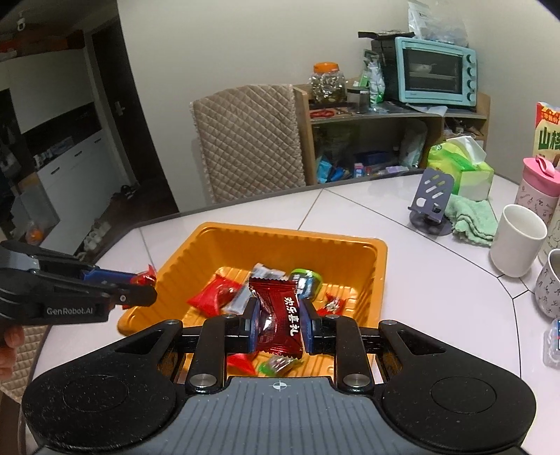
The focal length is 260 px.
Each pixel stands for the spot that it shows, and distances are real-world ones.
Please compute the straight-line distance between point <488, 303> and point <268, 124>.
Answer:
99.1 cm
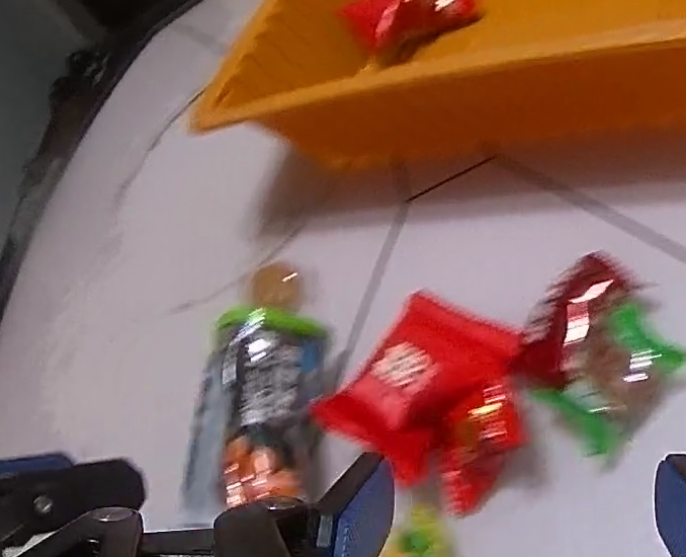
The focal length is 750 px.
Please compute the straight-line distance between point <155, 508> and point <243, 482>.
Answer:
9.3 cm
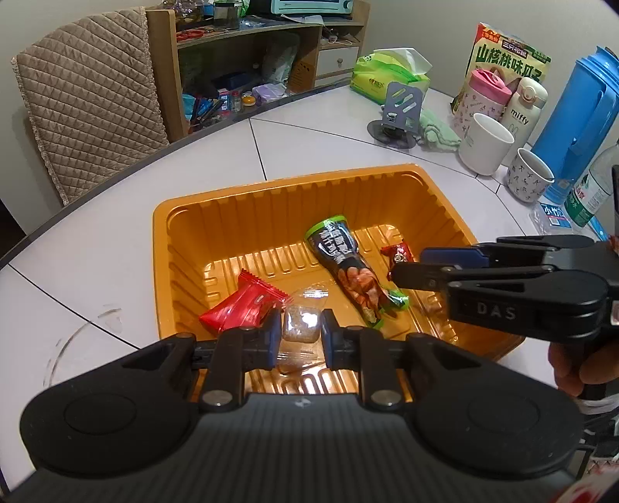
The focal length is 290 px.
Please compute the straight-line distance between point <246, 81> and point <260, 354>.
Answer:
122.2 cm
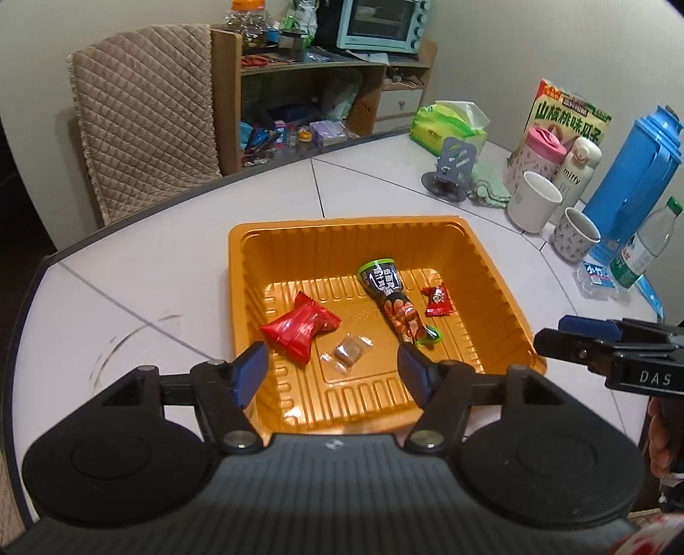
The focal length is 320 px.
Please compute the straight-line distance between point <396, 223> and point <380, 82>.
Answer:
97.7 cm
